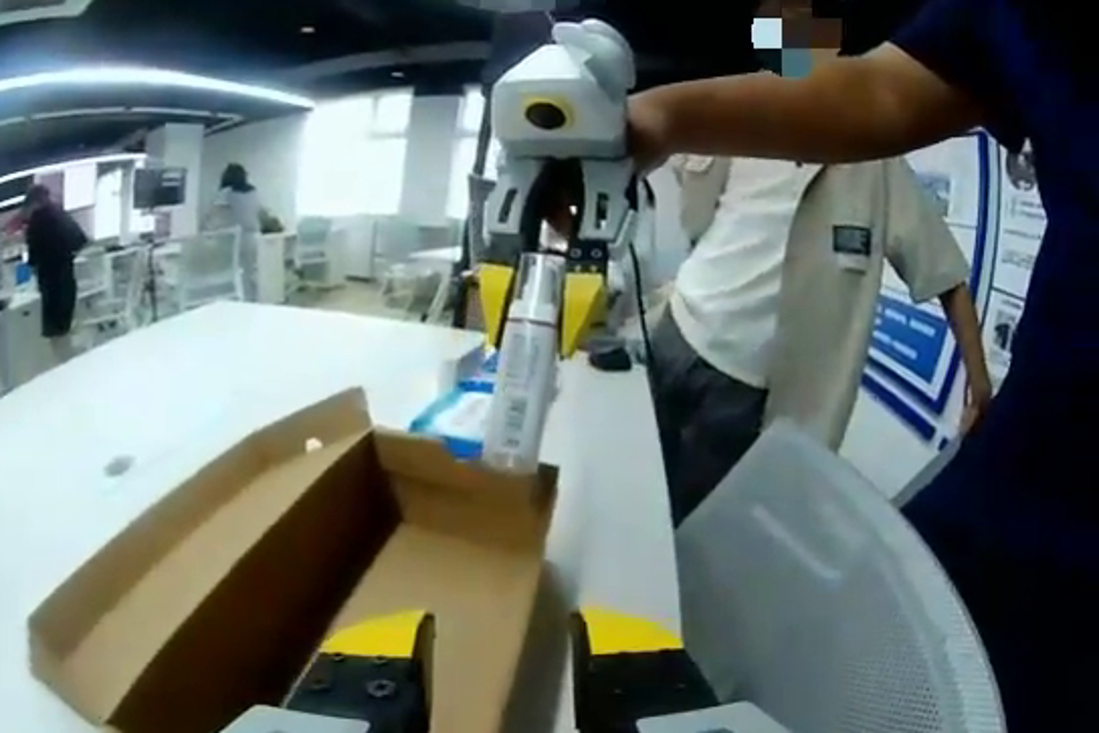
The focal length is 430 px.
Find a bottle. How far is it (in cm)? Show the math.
Position in the image: (526, 358)
Edges: (510, 471), (546, 254)
Span in pixels = sqrt((546 - 510)^2 + (471 - 254)^2) = 220 px
True span ≈ 12.2 cm
Depth = focal length * true span / span in pixels = 430 * 12.2 / 220 = 23.8 cm
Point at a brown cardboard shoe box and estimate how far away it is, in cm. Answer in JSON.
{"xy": [334, 519], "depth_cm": 28.5}
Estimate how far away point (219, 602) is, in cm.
17.1
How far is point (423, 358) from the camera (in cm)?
74.5
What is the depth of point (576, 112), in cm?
18.0
